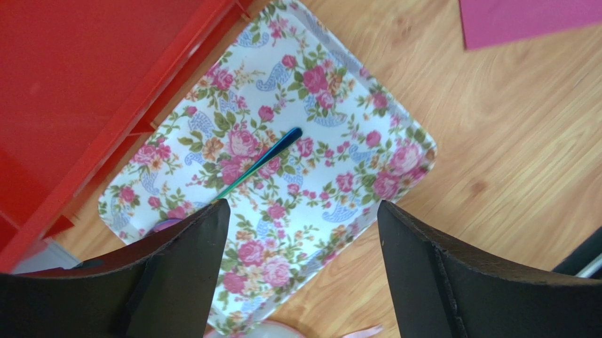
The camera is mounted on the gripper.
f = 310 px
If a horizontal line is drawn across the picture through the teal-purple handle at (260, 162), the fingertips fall below it.
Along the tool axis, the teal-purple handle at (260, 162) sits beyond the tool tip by 4.8 inches.
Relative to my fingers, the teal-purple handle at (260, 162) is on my left.
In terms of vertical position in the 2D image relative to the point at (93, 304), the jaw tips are further up.
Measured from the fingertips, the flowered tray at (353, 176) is 6.4 inches away.
